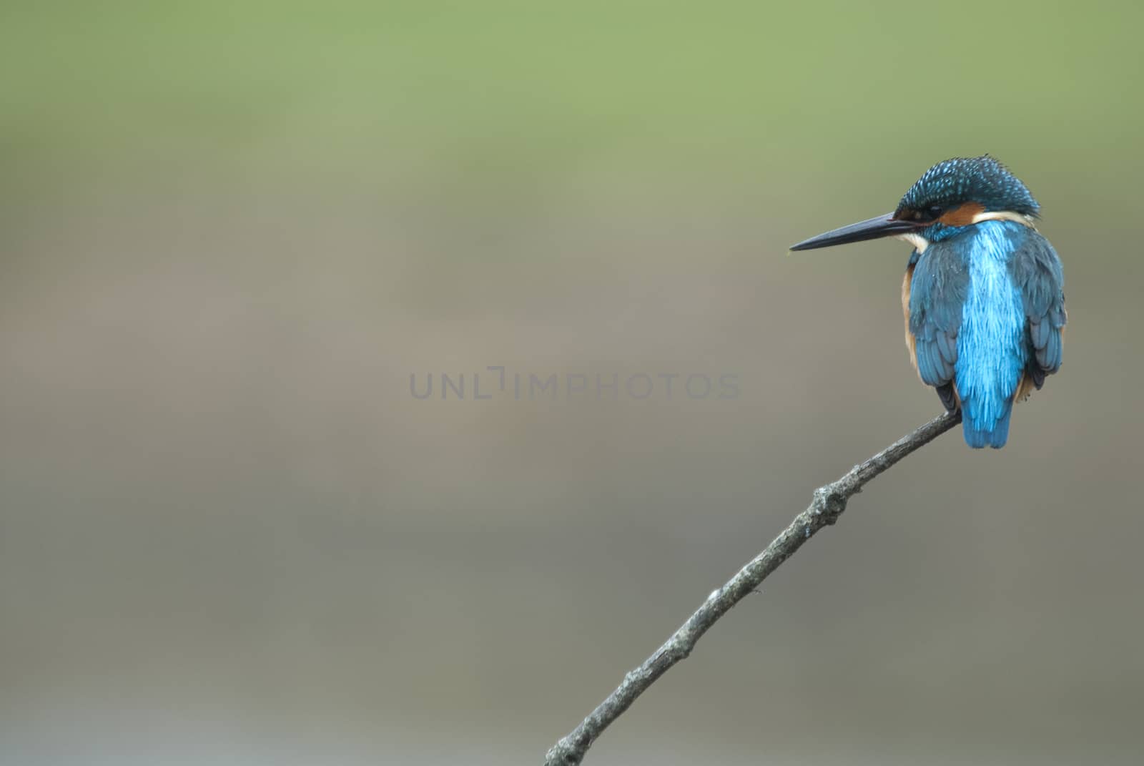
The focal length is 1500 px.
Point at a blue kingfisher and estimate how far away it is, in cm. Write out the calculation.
Location: (974, 290)
Opposite edges: (942, 164), (1004, 445)
Size in pixels = sqrt((1004 - 942)^2 + (445 - 164)^2) = 288 px
Real size: about 10.4 cm
Distance = focal length * real size / size in pixels = 1500 * 10.4 / 288 = 54.2 cm
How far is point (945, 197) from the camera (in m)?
0.570
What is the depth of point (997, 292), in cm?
53.4
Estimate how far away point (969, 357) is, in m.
0.521
